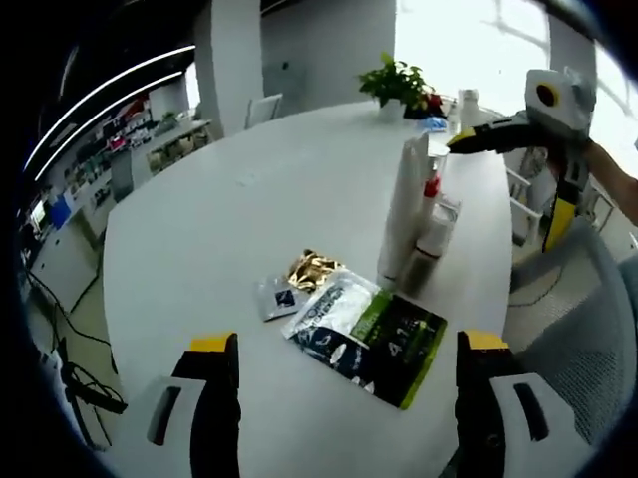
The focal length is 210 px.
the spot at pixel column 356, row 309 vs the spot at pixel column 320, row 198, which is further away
the spot at pixel column 320, row 198
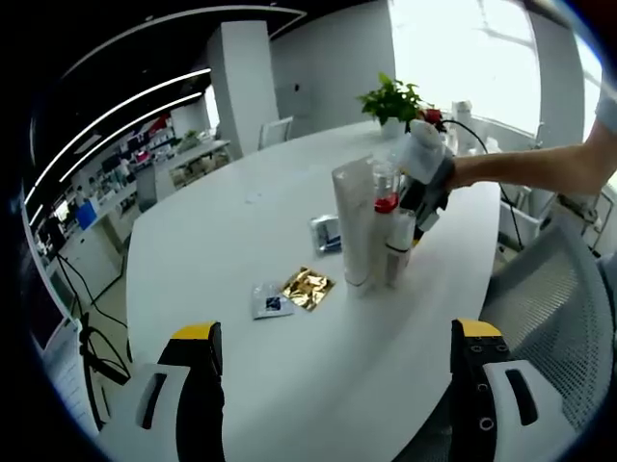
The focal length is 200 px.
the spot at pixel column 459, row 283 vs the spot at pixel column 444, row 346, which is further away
the spot at pixel column 459, row 283
